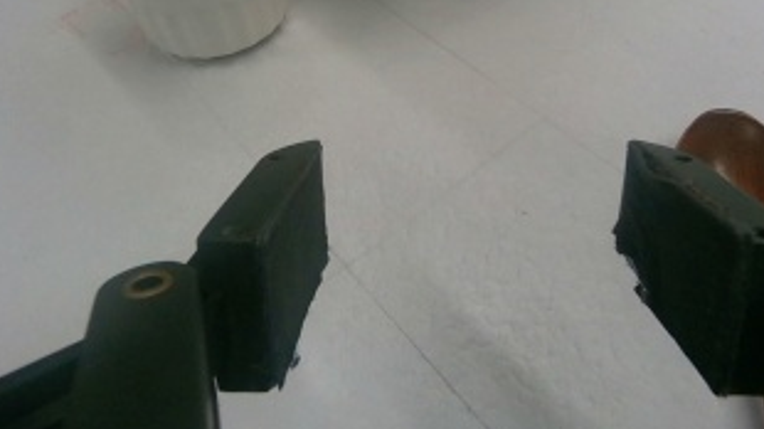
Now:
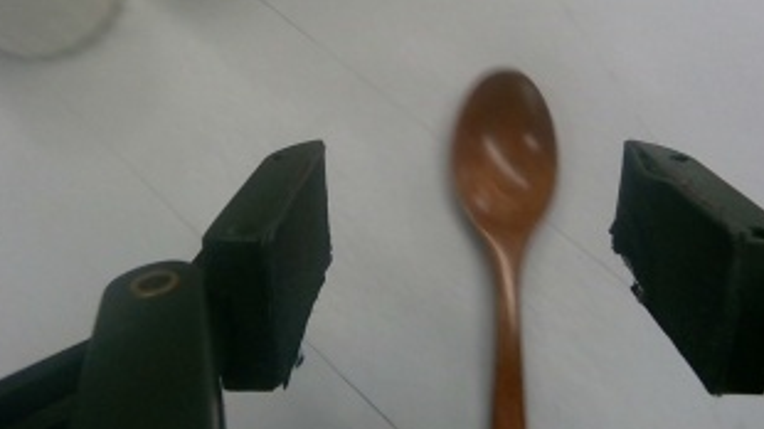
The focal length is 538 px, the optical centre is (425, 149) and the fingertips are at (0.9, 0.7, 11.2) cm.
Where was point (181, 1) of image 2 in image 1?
[344, 30]
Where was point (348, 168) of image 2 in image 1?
[508, 187]
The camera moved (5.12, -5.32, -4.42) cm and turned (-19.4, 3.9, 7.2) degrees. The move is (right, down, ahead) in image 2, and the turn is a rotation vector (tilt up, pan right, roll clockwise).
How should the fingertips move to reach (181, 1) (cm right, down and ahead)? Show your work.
Same point in image 1: (344, 30)
Lens distortion: small
Corrected for the turn = (344, 30) rotated by (19.4, -3.9, -7.2) degrees = (262, -172)
Shift in y = -172 - 1 = -173 px
Pixels from centre = -172 - 149 = -321 px
Depth = (focal length · move down - pixels from centre · move ahead) / shift = (538 · (-5.32) - (-321) · (-4.42)) / (-173) = (-2862.16 - 1418.82) / (-173) = -4280.98 / (-173) = 24.7 cm
Right of the camera = (x - centre x) · depth / focal length = (181 - 425) · 24.7 / 538 = -11.2 cm
Down from the camera = (y - centre y) · depth / focal length = (1 - 149) · 24.7 / 538 = -6.8 cm
Offset = (right, down, depth) - fingertips = (-11.2, -6.8, 24.7) - (0.9, 0.7, 11.2) = (-12.1, -7.5, 13.5) cm
Is that point where the fingertips would close? no
